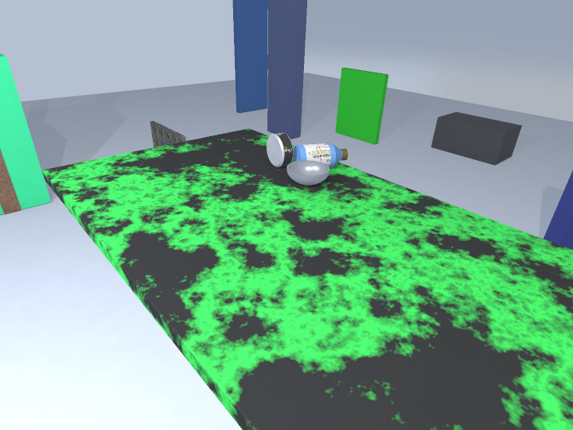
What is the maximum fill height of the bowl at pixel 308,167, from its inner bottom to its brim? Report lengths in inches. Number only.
1.3
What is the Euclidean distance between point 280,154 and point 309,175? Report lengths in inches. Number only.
5.1
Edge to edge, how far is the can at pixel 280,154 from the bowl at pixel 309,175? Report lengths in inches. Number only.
1.2
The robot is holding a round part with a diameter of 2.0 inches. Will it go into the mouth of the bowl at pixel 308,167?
yep
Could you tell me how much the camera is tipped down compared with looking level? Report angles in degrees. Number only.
29
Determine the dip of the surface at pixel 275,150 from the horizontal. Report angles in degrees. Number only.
90
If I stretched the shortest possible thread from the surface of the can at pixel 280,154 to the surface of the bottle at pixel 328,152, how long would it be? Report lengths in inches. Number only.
0.3
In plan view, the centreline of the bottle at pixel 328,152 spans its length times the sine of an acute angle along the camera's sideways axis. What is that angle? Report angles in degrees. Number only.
73
